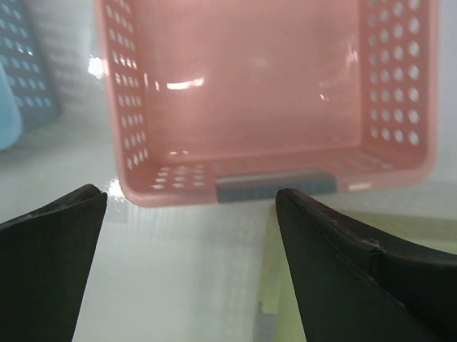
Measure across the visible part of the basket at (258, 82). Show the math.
Real size ~ 20.8 cm
Edge pixels: (107, 83), (435, 83)
Size in the image = 435 - 107 = 328 px
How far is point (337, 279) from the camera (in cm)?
9.1
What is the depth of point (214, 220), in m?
0.304
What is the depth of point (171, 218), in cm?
30.5
